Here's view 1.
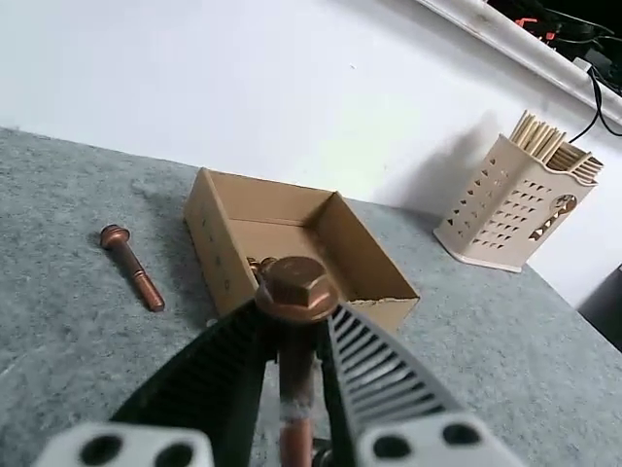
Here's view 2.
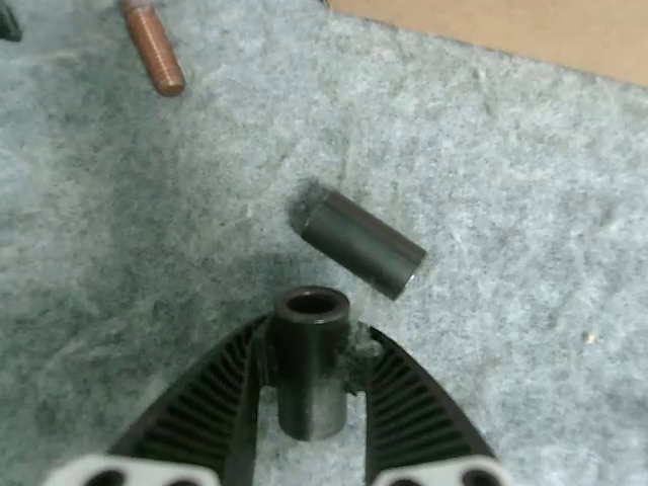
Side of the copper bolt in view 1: left.
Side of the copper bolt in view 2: left.
